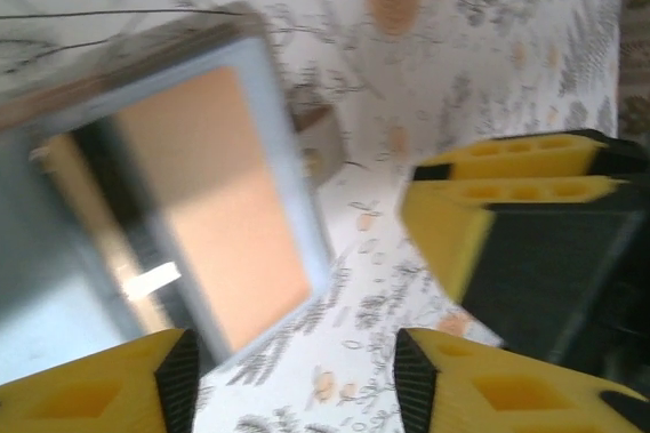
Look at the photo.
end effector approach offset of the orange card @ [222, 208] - 5 centimetres
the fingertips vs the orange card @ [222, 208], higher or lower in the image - lower
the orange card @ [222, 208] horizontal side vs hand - left
